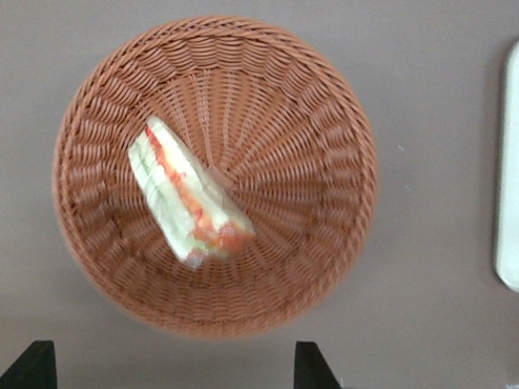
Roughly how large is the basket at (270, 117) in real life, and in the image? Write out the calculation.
Physical size ≈ 29.0 cm
Edges: (54, 177), (376, 177)
Apparent size = 376 − 54 = 322 px
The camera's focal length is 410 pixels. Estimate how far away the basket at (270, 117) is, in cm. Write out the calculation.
Depth = focal length × physical size / apparent size = 410 × 29.0 / 322 = 36.9 cm
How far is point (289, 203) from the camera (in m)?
0.412
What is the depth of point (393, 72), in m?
0.395
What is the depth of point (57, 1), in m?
0.380
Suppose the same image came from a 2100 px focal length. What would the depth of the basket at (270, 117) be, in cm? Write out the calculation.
Depth = focal length × physical size / apparent size = 2100 × 29.0 / 322 = 189.1 cm
